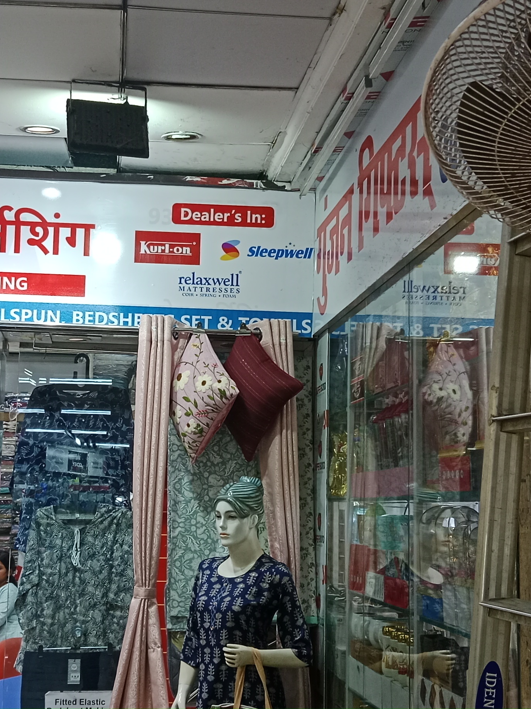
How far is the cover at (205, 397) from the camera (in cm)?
413.2
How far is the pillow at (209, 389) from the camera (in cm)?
413.2
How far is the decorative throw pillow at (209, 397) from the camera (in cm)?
413.2
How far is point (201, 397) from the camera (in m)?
4.082
